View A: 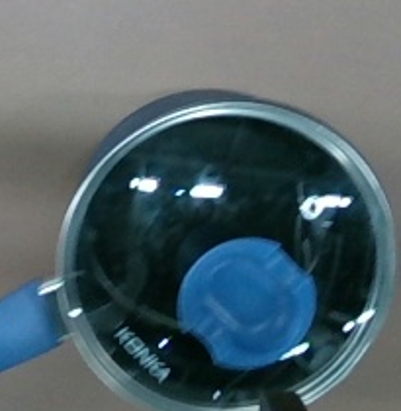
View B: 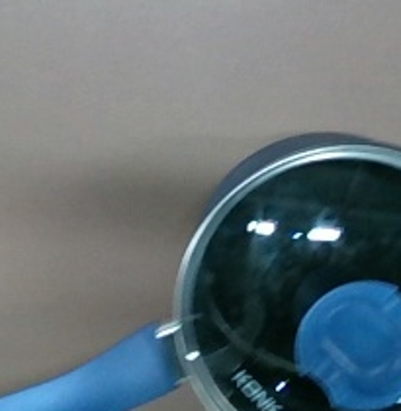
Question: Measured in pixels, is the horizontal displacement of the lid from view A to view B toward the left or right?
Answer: right

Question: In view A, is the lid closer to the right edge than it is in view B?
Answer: no

